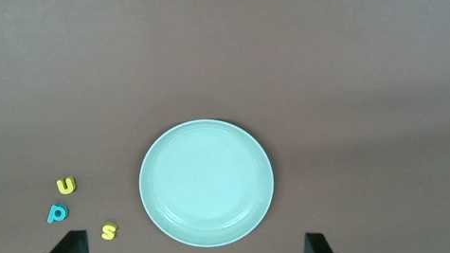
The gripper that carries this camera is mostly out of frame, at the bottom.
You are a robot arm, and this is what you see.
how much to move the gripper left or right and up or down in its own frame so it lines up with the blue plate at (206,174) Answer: 1.3 cm left, then 8.8 cm down.
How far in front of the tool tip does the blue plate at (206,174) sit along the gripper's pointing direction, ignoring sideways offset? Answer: 38.7 cm forward.
